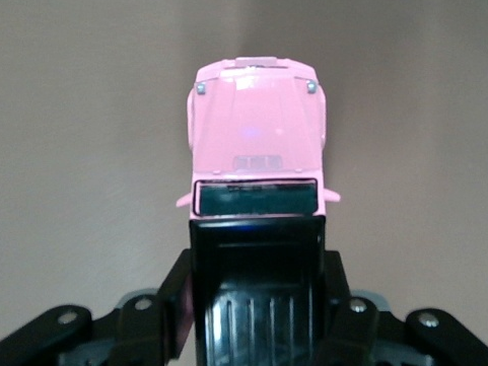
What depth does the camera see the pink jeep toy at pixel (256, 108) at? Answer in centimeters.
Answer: About 13.9 cm.
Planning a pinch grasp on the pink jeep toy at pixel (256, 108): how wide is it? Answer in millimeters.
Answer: Something like 49 mm.
